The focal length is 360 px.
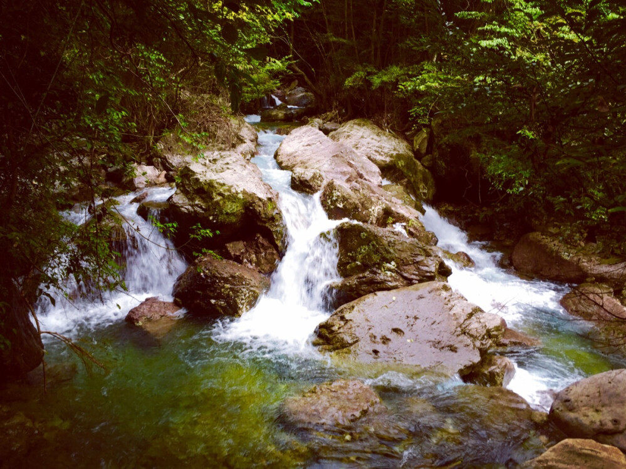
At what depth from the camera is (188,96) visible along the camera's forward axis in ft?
33.3

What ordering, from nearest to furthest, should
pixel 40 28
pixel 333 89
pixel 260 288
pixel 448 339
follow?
pixel 40 28, pixel 448 339, pixel 260 288, pixel 333 89

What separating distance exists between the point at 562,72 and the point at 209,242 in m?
6.84

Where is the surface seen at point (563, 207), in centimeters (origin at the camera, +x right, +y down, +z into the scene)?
(276, -30, 391)

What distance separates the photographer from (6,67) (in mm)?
2764

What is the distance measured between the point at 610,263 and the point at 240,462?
3594 millimetres

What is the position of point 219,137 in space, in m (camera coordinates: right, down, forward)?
(-3.09, -3.19, 11.68)

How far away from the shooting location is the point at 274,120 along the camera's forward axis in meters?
17.0

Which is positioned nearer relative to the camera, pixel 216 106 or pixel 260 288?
pixel 260 288

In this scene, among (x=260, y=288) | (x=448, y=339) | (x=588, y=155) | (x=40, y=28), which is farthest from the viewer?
(x=260, y=288)

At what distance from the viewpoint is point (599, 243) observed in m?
5.66

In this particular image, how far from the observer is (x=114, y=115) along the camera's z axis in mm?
3535

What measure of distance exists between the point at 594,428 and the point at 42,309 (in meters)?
8.41

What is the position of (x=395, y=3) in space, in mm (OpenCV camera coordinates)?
(2751, -7692, 11817)

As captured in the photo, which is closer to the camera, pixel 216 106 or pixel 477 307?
pixel 477 307

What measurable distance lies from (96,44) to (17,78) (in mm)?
767

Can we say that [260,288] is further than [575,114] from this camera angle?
Yes

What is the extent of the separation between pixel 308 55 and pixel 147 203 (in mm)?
14168

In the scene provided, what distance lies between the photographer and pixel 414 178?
11825 mm

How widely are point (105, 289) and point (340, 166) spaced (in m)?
7.73

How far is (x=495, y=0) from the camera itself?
1042cm

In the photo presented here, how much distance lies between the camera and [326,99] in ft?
52.1

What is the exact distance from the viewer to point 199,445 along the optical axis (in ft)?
12.4
